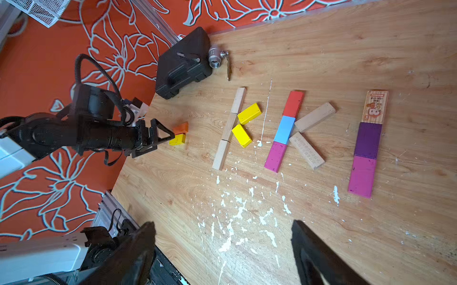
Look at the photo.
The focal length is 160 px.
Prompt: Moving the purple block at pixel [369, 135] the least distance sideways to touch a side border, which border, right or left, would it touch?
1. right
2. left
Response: 1

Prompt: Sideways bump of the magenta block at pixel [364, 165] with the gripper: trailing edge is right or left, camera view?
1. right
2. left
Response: 2

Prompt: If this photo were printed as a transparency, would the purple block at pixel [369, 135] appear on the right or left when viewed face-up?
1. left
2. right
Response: 2

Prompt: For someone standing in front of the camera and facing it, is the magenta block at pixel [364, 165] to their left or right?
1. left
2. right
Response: 1

